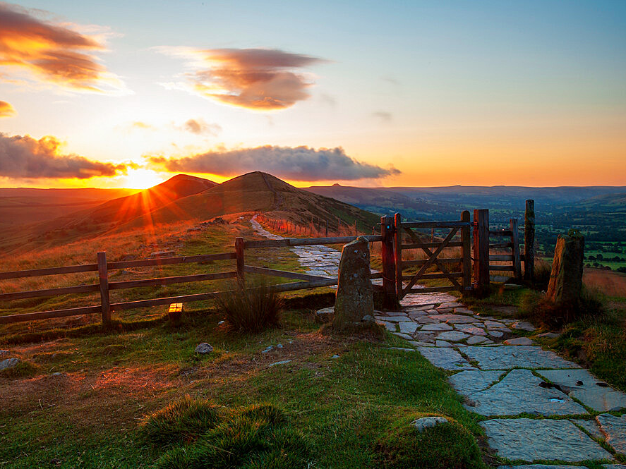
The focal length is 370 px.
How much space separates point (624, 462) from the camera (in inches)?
125

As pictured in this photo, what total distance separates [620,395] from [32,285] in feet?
52.2

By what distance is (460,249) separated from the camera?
13.4m

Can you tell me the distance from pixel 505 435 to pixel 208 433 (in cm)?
282

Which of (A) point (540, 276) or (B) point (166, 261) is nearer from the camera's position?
(B) point (166, 261)

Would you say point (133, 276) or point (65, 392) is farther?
point (133, 276)

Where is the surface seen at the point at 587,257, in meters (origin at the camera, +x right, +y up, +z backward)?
(27.64, -2.30, -37.33)

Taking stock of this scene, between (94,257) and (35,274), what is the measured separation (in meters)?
12.7

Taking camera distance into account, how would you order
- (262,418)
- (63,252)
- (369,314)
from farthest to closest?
(63,252)
(369,314)
(262,418)

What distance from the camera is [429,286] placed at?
10.7 m

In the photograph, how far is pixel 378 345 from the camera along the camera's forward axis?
5888 millimetres

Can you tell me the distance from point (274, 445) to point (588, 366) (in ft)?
15.1

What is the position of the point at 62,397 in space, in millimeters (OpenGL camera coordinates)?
(-3121, -2036, -4711)

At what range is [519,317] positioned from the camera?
7.69 metres

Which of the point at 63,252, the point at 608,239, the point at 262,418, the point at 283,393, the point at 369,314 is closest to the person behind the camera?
the point at 262,418

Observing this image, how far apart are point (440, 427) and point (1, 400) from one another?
511 centimetres

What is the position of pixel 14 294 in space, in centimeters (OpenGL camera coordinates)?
(-547, -111, -695)

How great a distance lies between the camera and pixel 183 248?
54.8 feet

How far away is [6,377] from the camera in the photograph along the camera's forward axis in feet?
17.7

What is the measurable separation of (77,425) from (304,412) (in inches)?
92.5

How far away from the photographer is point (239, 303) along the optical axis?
6.86 m

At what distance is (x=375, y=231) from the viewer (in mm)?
9301

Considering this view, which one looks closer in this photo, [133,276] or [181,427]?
[181,427]
